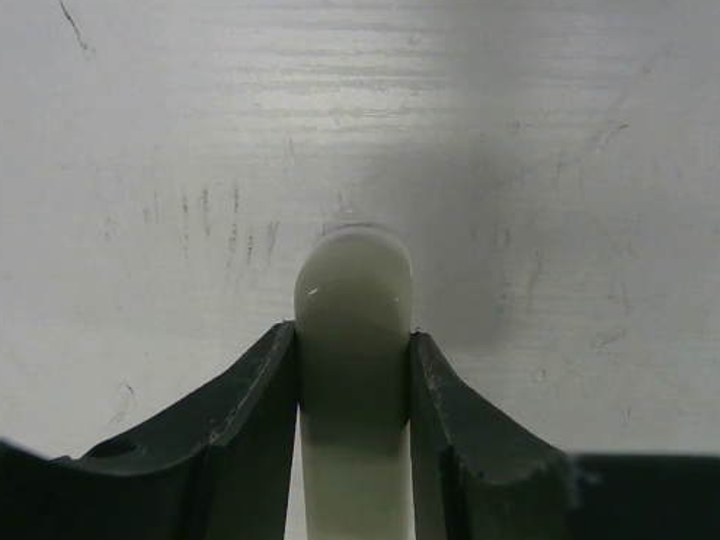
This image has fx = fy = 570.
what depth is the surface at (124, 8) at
15.5 cm
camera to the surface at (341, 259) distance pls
13.5 cm
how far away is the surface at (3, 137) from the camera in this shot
17.4 cm
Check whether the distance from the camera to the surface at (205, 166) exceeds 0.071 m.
Yes
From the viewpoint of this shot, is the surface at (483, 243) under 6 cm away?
No
